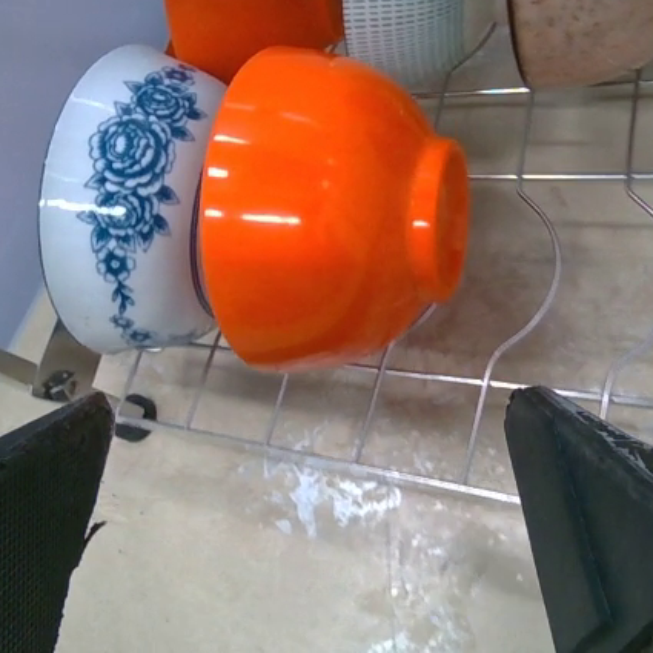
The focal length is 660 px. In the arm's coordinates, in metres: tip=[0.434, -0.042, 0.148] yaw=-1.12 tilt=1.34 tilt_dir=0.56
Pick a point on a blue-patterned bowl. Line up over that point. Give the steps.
Blue-patterned bowl: at (125, 157)
Where the gripper would land: (465, 501)
Error right in the picture ~ -0.065 m
Error up in the picture ~ 0.085 m
Picture right, in the arm's axes = (cos(yaw), sin(yaw)) = (cos(-1.12), sin(-1.12)) = (0.436, -0.900)
Picture up, in the arm's axes = (-sin(yaw), cos(yaw)) = (0.900, 0.436)
Move = error right * picture right + error up * picture up = -0.065 * (0.436, -0.900) + 0.085 * (0.900, 0.436) = (0.048, 0.096) m
New position = tip + move = (0.434, -0.042) + (0.048, 0.096) = (0.482, 0.054) m
Distance to move = sqrt(0.048**2 + 0.096**2) = 0.107 m
Already lined up (within 0.02 m)? 0.107 >= 0.02, so no
